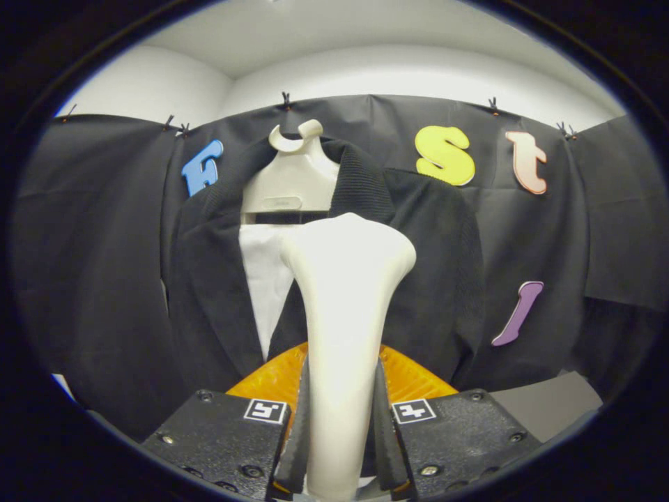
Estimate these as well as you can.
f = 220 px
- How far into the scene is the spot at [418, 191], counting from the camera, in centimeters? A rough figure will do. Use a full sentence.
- Along the camera's viewing axis, the spot at [418, 191] is 20 centimeters out.
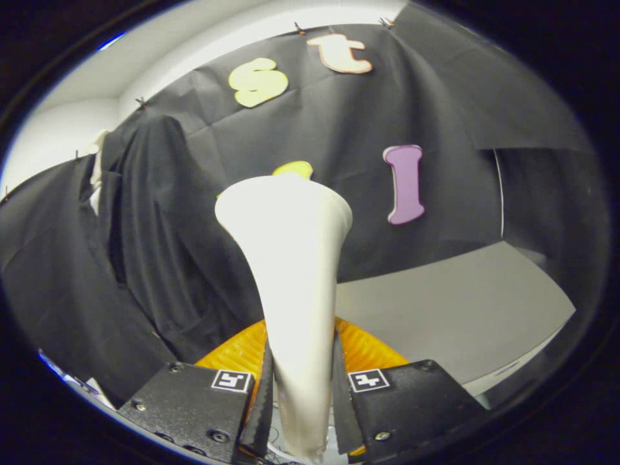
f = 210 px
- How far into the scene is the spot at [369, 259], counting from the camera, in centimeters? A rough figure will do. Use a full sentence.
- Along the camera's viewing axis, the spot at [369, 259] is 74 centimeters out.
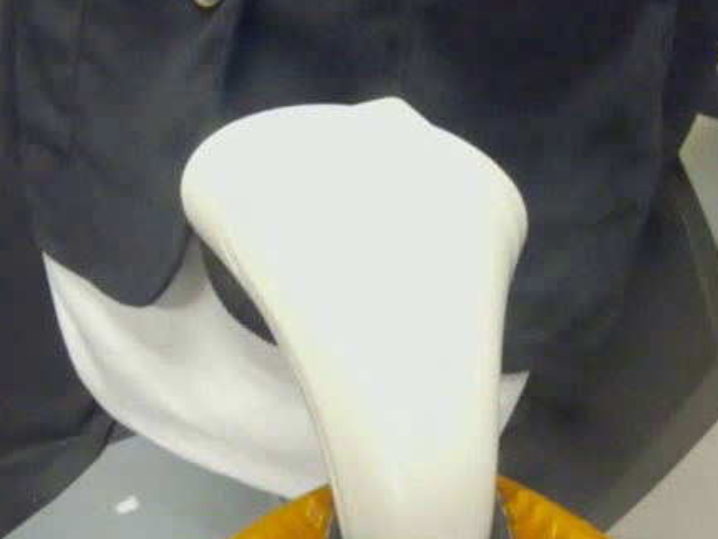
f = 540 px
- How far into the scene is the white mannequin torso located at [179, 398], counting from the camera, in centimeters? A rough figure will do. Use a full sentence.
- Along the camera's viewing axis, the white mannequin torso located at [179, 398] is 31 centimeters out.
